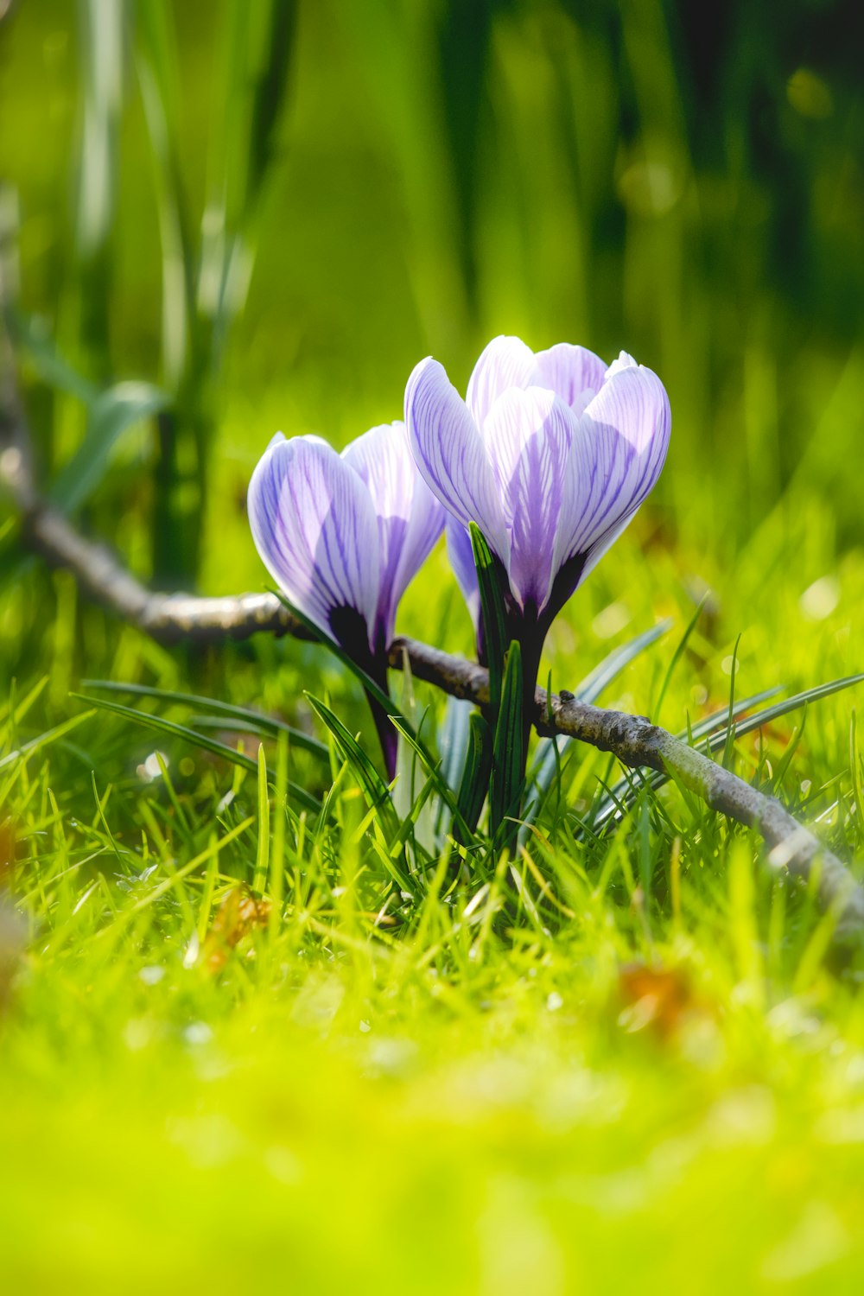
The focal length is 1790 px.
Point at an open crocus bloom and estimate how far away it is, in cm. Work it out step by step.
Pixel: (345, 536)
Edge pixels: (324, 441), (391, 772)
Size in pixels = √((391 − 324)² + (772 − 441)²) = 338 px
True size ≈ 6.2 cm
Depth = focal length × true size ÷ size in pixels = 1790 × 6.2 ÷ 338 = 32.8 cm
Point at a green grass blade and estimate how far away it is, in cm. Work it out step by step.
Pixel: (194, 740)
Edge pixels: (70, 694), (319, 803)
Size in pixels = √((319 − 70)² + (803 − 694)²) = 272 px
True size ≈ 5.1 cm
Depth = focal length × true size ÷ size in pixels = 1790 × 5.1 ÷ 272 = 33.6 cm
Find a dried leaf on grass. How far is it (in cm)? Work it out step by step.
Pixel: (657, 1000)
Edge pixels: (618, 987), (708, 1013)
Size in pixels = √((708 − 618)² + (1013 − 987)²) = 94 px
True size ≈ 1.5 cm
Depth = focal length × true size ÷ size in pixels = 1790 × 1.5 ÷ 94 = 28.6 cm
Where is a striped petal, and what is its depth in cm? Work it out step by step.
Pixel: (530, 481)
Edge pixels: (527, 388), (537, 608)
Size in pixels = √((537 − 527)² + (608 − 388)²) = 220 px
True size ≈ 3.9 cm
Depth = focal length × true size ÷ size in pixels = 1790 × 3.9 ÷ 220 = 31.7 cm
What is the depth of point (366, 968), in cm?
30.4
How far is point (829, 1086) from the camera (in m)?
0.265
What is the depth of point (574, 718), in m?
0.327
